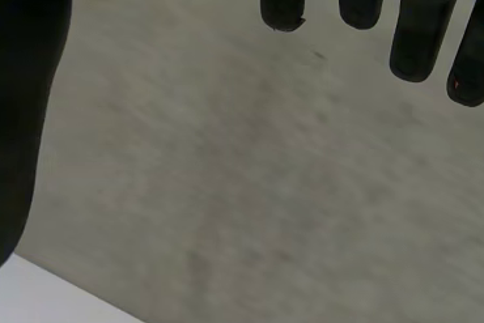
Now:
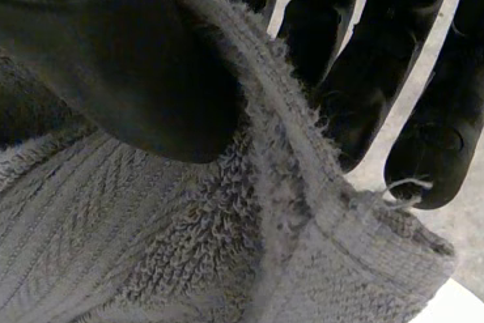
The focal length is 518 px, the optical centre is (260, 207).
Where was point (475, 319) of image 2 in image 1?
out of view
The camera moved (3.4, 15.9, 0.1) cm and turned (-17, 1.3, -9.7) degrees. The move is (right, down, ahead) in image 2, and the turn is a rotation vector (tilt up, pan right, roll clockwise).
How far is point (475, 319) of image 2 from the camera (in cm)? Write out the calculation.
Same point in image 1: out of view, so can't triangulate
Estimated depth ≈ 61.4 cm
